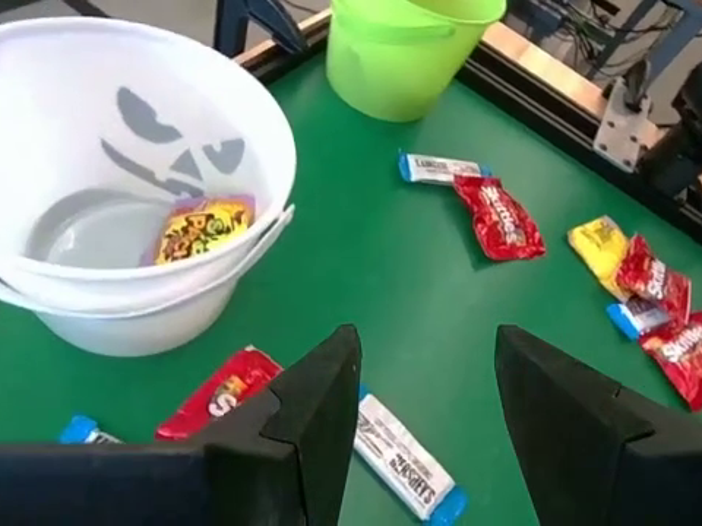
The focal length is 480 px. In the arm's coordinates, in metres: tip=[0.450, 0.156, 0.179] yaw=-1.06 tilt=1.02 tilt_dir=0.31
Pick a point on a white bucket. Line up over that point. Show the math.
White bucket: pixel (92, 119)
Where the gripper would land: (305, 499)
Gap right in the picture ≈ -0.147 m
Gap up in the picture ≈ 0.169 m
Picture right, in the arm's axes = (cos(yaw), sin(yaw)) = (cos(-1.06), sin(-1.06)) = (0.489, -0.872)
Picture up, in the arm's axes = (-sin(yaw), cos(yaw)) = (0.872, 0.489)
Move = gap right × picture right + gap up × picture up = -0.147 × (0.489, -0.872) + 0.169 × (0.872, 0.489) = (0.075, 0.211) m
Target = tip + move = (0.450, 0.156) + (0.075, 0.211) = (0.525, 0.367) m
Length of the move = √(0.075² + 0.211²) = 0.224 m
Lined up before the move (within 0.02 m)? 0.224 ≥ 0.02, so no
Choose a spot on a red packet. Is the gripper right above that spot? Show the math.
Red packet: pixel (502, 224)
Where the gripper would land: (305, 499)
Gap right in the picture ≈ 0.142 m
Gap up in the picture ≈ 0.220 m
Picture right, in the arm's axes = (cos(yaw), sin(yaw)) = (cos(-1.06), sin(-1.06)) = (0.489, -0.872)
Picture up, in the arm's axes = (-sin(yaw), cos(yaw)) = (0.872, 0.489)
Move = gap right × picture right + gap up × picture up = 0.142 × (0.489, -0.872) + 0.220 × (0.872, 0.489) = (0.261, -0.016) m
Target = tip + move = (0.450, 0.156) + (0.261, -0.016) = (0.711, 0.140) m
Length of the move = √(0.261² + (-0.016)²) = 0.261 m
Lined up (within 0.02 m)? 0.261 ≥ 0.02, so no
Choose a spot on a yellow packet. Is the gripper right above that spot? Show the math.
Yellow packet: pixel (597, 238)
Where the gripper would land: (305, 499)
Gap right in the picture ≈ 0.248 m
Gap up in the picture ≈ 0.236 m
Picture right, in the arm's axes = (cos(yaw), sin(yaw)) = (cos(-1.06), sin(-1.06)) = (0.489, -0.872)
Picture up, in the arm's axes = (-sin(yaw), cos(yaw)) = (0.872, 0.489)
Move = gap right × picture right + gap up × picture up = 0.248 × (0.489, -0.872) + 0.236 × (0.872, 0.489) = (0.327, -0.101) m
Target = tip + move = (0.450, 0.156) + (0.327, -0.101) = (0.777, 0.055) m
Length of the move = √(0.327² + (-0.101)²) = 0.342 m
Lined up (within 0.02 m)? 0.342 ≥ 0.02, so no
